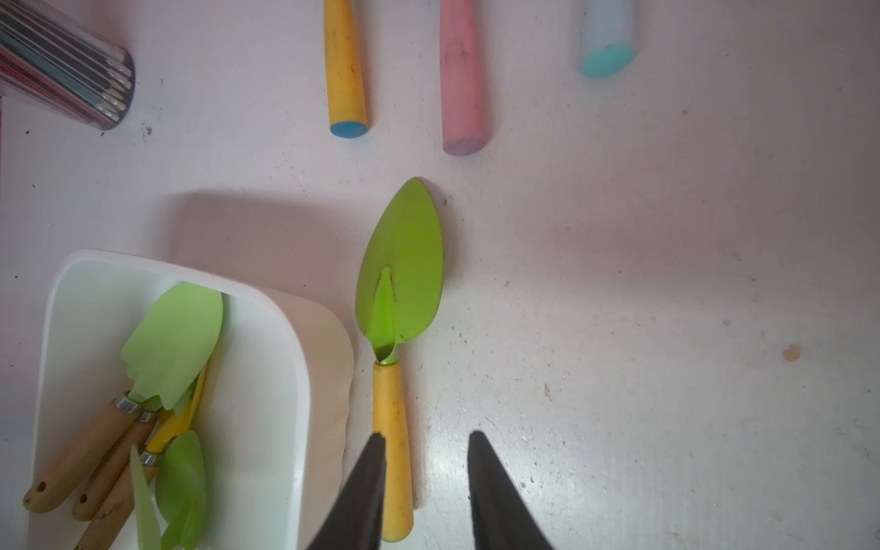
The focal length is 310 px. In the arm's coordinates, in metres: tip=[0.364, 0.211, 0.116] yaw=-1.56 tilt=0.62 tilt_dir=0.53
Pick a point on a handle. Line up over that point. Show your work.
Handle: at (59, 480)
Going straight down, the gripper lands at: (482, 372)
Gap right in the picture ≈ -0.307 m
Gap up in the picture ≈ -0.088 m
Picture right, in the arm's axes = (cos(yaw), sin(yaw)) = (cos(-1.56), sin(-1.56)) = (0.011, -1.000)
Picture up, in the arm's axes = (-sin(yaw), cos(yaw)) = (1.000, 0.011)
Move = gap right × picture right + gap up × picture up = -0.307 × (0.011, -1.000) + (-0.088) × (1.000, 0.011) = (-0.091, 0.306) m
Goal = tip + move = (0.364, 0.211) + (-0.091, 0.306) = (0.273, 0.517) m
Length of the move = √((-0.091)² + 0.306²) = 0.319 m
Lined up before moving (within 0.02 m)? 0.319 ≥ 0.02, so no
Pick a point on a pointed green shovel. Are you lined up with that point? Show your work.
Pointed green shovel: at (401, 268)
Going straight down, the gripper lands at: (482, 372)
Gap right in the picture ≈ -0.044 m
Gap up in the picture ≈ 0.059 m
Picture right, in the arm's axes = (cos(yaw), sin(yaw)) = (cos(-1.56), sin(-1.56)) = (0.011, -1.000)
Picture up, in the arm's axes = (-sin(yaw), cos(yaw)) = (1.000, 0.011)
Move = gap right × picture right + gap up × picture up = -0.044 × (0.011, -1.000) + 0.059 × (1.000, 0.011) = (0.059, 0.045) m
Goal = tip + move = (0.364, 0.211) + (0.059, 0.045) = (0.423, 0.256) m
Length of the move = √(0.059² + 0.045²) = 0.074 m
Lined up (within 0.02 m)? 0.074 ≥ 0.02, so no
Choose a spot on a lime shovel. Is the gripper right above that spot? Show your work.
Lime shovel: at (169, 346)
Going straight down, the gripper lands at: (482, 372)
Gap right in the picture ≈ -0.251 m
Gap up in the picture ≈ 0.004 m
Picture right, in the arm's axes = (cos(yaw), sin(yaw)) = (cos(-1.56), sin(-1.56)) = (0.011, -1.000)
Picture up, in the arm's axes = (-sin(yaw), cos(yaw)) = (1.000, 0.011)
Move = gap right × picture right + gap up × picture up = -0.251 × (0.011, -1.000) + 0.004 × (1.000, 0.011) = (0.001, 0.251) m
Goal = tip + move = (0.364, 0.211) + (0.001, 0.251) = (0.365, 0.462) m
Length of the move = √(0.001² + 0.251²) = 0.251 m
Lined up (within 0.02 m)? 0.251 ≥ 0.02, so no
